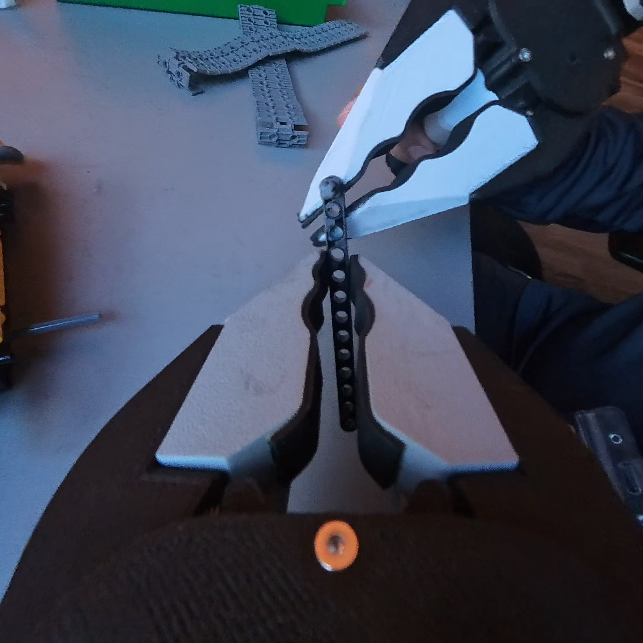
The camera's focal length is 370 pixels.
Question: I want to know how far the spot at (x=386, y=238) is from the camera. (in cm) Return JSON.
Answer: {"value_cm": 25.5}

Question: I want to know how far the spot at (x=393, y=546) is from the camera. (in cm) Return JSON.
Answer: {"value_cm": 5.2}

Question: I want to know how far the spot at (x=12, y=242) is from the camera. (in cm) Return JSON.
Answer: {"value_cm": 20.4}

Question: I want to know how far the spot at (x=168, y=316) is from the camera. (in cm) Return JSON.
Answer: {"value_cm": 19.9}

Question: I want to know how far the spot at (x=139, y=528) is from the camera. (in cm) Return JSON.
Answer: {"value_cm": 6.0}

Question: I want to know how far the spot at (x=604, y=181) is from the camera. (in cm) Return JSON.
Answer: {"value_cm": 26.9}

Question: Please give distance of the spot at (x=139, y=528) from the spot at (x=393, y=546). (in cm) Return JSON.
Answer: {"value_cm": 3.8}

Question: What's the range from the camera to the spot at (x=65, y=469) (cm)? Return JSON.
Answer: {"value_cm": 16.0}

